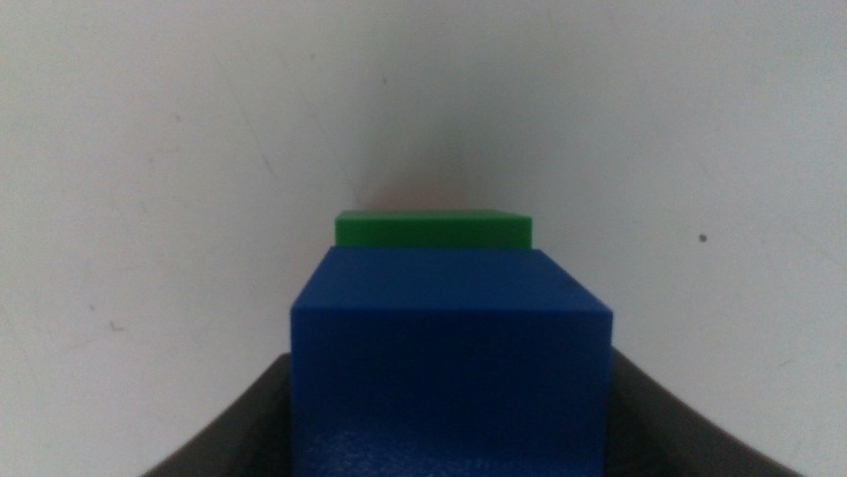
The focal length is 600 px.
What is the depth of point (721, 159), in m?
0.249
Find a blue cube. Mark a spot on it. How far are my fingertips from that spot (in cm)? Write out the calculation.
Where the fingertips would meet: pixel (448, 385), depth ≈ 11.9 cm
Blue cube: pixel (450, 358), depth ≈ 11.3 cm
Ahead = object depth − fingertip depth = 11.3 − 11.9 = -0.6 cm
Right of the fingertips ≈ 0.0 cm
Down from the fingertips ≈ -0.7 cm
Distance = √(ahead² + right² + down²) = √((-0.6)² + 0.0² + (-0.7)²) = 0.9 cm
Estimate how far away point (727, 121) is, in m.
0.248
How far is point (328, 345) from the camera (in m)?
0.108
